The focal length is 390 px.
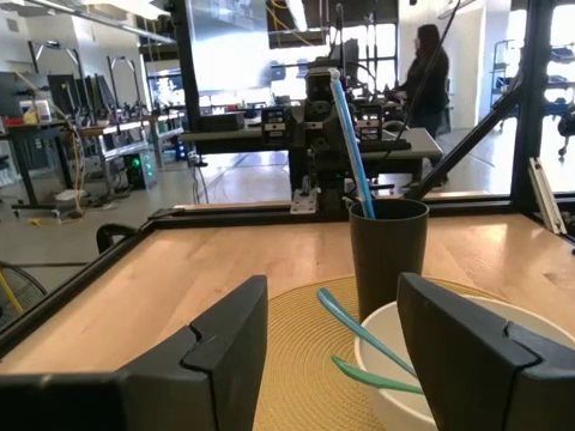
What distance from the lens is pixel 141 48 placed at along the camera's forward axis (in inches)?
211.84

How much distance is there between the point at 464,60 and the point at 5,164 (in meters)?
5.637

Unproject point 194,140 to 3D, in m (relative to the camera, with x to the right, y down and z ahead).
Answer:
(-0.282, -0.227, 1.187)

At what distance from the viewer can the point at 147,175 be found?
190.21 inches

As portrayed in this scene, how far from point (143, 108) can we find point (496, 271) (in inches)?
210.13

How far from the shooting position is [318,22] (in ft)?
15.308

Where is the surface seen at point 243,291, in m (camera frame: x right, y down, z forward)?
(-0.010, 0.018, 0.093)

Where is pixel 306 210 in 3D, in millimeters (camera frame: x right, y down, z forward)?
(37, -10, 767)

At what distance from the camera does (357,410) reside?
308 mm

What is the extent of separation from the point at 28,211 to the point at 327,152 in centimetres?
438.8

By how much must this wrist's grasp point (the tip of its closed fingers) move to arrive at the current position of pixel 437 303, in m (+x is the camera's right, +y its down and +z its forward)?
(0.020, -0.001, -0.027)

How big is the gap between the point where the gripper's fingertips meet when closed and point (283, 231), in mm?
618

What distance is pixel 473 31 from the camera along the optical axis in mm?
4972

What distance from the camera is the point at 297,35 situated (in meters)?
4.540

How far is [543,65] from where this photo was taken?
25.14 inches

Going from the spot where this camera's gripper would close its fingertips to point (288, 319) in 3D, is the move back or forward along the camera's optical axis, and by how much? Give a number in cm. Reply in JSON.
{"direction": "forward", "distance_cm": 33.1}

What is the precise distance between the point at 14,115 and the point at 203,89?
3532 mm

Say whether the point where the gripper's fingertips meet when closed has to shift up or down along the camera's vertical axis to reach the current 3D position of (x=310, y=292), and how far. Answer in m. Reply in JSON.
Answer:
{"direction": "down", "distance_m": 0.078}

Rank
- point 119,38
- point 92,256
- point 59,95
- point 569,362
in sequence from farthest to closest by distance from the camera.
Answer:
point 119,38
point 59,95
point 92,256
point 569,362

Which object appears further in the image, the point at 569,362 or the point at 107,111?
the point at 107,111

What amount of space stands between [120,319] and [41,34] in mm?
5797

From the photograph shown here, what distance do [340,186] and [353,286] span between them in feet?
0.985

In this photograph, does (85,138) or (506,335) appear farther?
(85,138)

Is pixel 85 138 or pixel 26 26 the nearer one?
pixel 85 138

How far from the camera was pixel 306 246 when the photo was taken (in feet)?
2.141

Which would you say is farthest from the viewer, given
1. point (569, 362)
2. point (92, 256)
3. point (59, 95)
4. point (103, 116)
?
point (103, 116)

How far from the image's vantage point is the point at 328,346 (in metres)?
0.388
